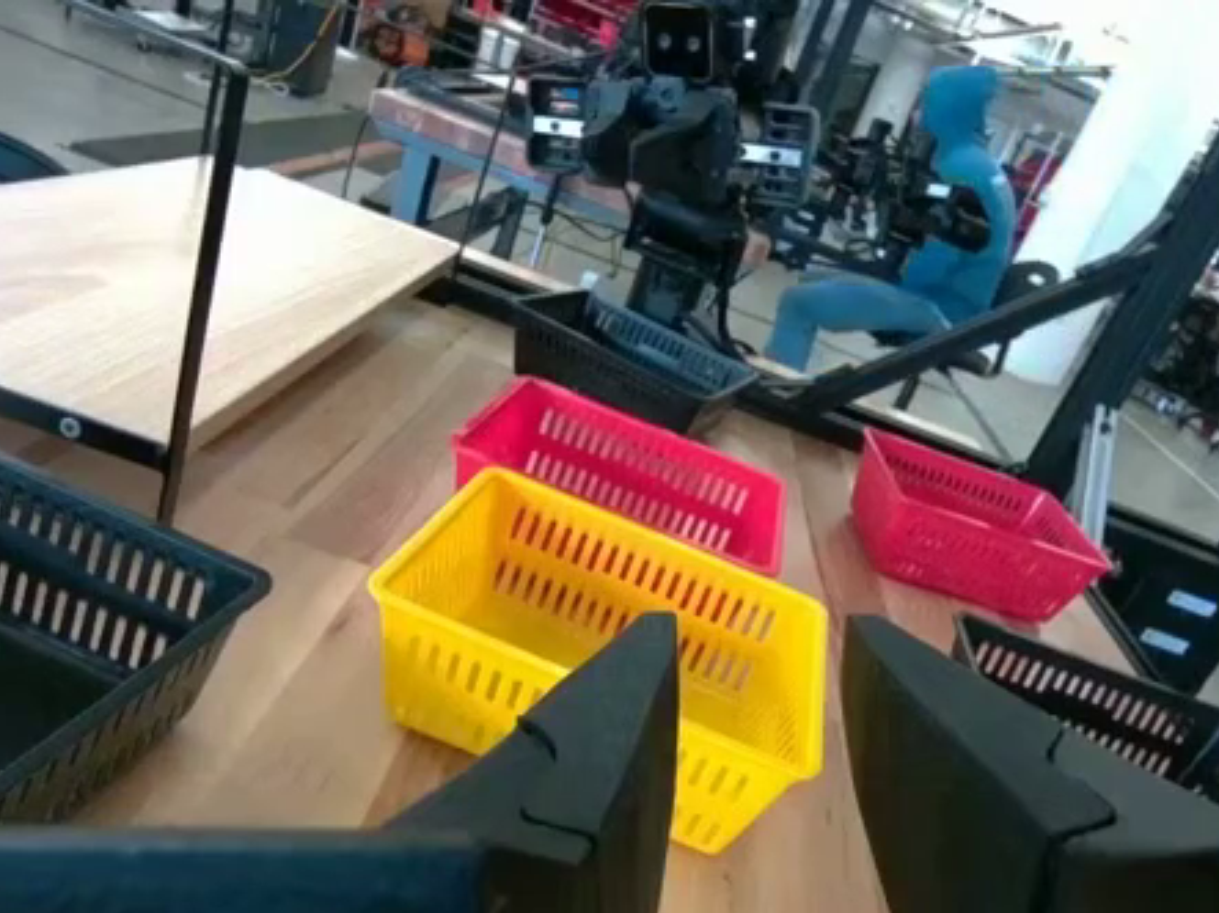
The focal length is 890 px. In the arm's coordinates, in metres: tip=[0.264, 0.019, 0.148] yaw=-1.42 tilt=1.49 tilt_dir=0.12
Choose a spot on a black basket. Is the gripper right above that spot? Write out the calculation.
Black basket: at (23, 617)
Spot straight below the gripper: below the image
Gap right in the image ≈ -0.177 m
Gap up in the image ≈ 0.141 m
Image right, in the arm's axes = (cos(yaw), sin(yaw)) = (cos(-1.42), sin(-1.42)) = (0.150, -0.989)
Image up, in the arm's axes = (-sin(yaw), cos(yaw)) = (0.989, 0.150)
Move = gap right × image right + gap up × image up = -0.177 × (0.150, -0.989) + 0.141 × (0.989, 0.150) = (0.113, 0.196) m
Target = tip + move = (0.264, 0.019) + (0.113, 0.196) = (0.377, 0.215) m
Length of the move = √(0.113² + 0.196²) = 0.226 m
Lined up (within 0.02 m)? 0.226 ≥ 0.02, so no
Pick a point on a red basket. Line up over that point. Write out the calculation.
Red basket: at (972, 534)
Spot straight below the gripper: below the image
Gap right in the image ≈ 0.206 m
Gap up in the image ≈ 0.384 m
Image right, in the arm's axes = (cos(yaw), sin(yaw)) = (cos(-1.42), sin(-1.42)) = (0.150, -0.989)
Image up, in the arm's axes = (-sin(yaw), cos(yaw)) = (0.989, 0.150)
Move = gap right × image right + gap up × image up = 0.206 × (0.150, -0.989) + 0.384 × (0.989, 0.150) = (0.411, -0.146) m
Target = tip + move = (0.264, 0.019) + (0.411, -0.146) = (0.675, -0.127) m
Length of the move = √(0.411² + (-0.146)²) = 0.436 m
Lined up before moving (within 0.02 m)? 0.436 ≥ 0.02, so no
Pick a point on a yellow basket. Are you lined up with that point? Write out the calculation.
Yellow basket: at (526, 576)
Spot straight below the gripper: below the image
Gap right in the image ≈ -0.034 m
Gap up in the image ≈ 0.242 m
Image right, in the arm's axes = (cos(yaw), sin(yaw)) = (cos(-1.42), sin(-1.42)) = (0.150, -0.989)
Image up, in the arm's axes = (-sin(yaw), cos(yaw)) = (0.989, 0.150)
Move = gap right × image right + gap up × image up = -0.034 × (0.150, -0.989) + 0.242 × (0.989, 0.150) = (0.234, 0.070) m
Target = tip + move = (0.264, 0.019) + (0.234, 0.070) = (0.498, 0.089) m
Length of the move = √(0.234² + 0.070²) = 0.244 m
Lined up (within 0.02 m)? 0.244 ≥ 0.02, so no
